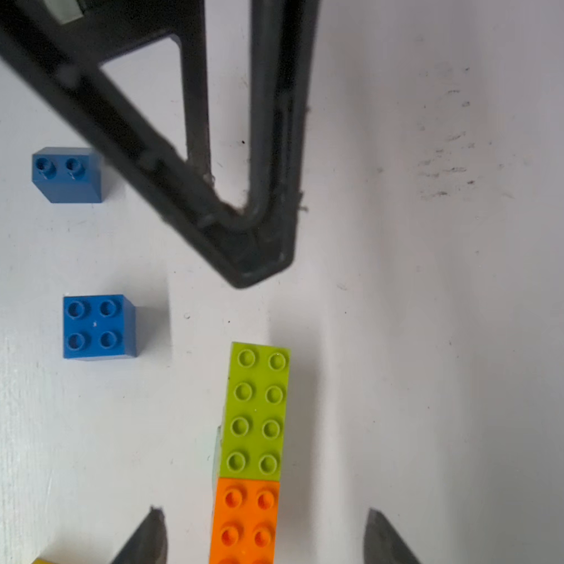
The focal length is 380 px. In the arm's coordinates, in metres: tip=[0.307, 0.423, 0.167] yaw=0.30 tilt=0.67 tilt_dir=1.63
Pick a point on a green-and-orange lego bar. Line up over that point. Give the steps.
Green-and-orange lego bar: at (253, 427)
Going straight down, the gripper lands at: (222, 464)
Offset right in the picture ≈ 0.015 m
Offset up in the picture ≈ 0.017 m
Picture right, in the arm's axes = (cos(yaw), sin(yaw)) = (cos(0.30), sin(0.30)) = (0.955, 0.296)
Picture up, in the arm's axes = (-sin(yaw), cos(yaw)) = (-0.296, 0.955)
Move = offset right × picture right + offset up × picture up = 0.015 × (0.955, 0.296) + 0.017 × (-0.296, 0.955) = (0.009, 0.021) m
New position = tip + move = (0.307, 0.423) + (0.009, 0.021) = (0.316, 0.444) m
Distance to move = √(0.009² + 0.021²) = 0.023 m
Lined up to begin with (within 0.02 m)? 0.023 ≥ 0.02, so no
